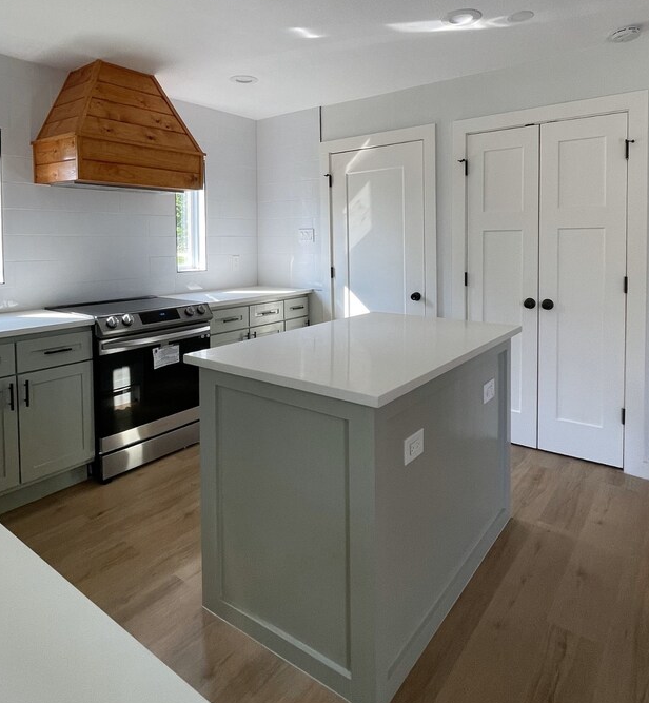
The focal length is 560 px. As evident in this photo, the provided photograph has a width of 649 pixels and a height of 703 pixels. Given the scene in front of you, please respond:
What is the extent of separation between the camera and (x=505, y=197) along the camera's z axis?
349 cm

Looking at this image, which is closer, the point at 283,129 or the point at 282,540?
the point at 282,540

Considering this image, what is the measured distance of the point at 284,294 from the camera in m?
4.33

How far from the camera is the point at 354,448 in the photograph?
1.55 meters

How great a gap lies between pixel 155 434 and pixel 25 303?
1107 mm

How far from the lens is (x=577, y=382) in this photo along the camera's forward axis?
3.36 metres

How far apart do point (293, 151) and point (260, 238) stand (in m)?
0.80

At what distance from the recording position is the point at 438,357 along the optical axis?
1849 mm

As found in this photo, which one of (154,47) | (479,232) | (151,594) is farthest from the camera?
(479,232)

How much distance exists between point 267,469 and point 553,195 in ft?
8.28

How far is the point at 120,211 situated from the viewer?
3.80m

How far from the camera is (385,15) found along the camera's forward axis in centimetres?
265

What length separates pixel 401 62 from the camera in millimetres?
3299

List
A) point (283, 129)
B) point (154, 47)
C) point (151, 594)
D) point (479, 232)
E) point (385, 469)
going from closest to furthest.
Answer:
1. point (385, 469)
2. point (151, 594)
3. point (154, 47)
4. point (479, 232)
5. point (283, 129)

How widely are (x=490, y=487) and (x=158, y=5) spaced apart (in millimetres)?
2608

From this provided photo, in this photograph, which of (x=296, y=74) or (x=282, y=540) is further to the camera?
(x=296, y=74)

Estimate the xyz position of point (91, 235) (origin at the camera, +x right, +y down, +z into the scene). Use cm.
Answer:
(-152, -76, 365)

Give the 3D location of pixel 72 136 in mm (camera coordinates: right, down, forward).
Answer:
(-1368, -1166, 3027)

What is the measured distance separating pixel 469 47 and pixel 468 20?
38 centimetres

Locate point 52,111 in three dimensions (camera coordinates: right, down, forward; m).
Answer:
(-1.63, -1.43, 3.33)

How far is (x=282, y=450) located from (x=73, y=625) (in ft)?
3.74

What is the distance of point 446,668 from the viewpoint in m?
1.77

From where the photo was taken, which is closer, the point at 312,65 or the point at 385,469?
the point at 385,469
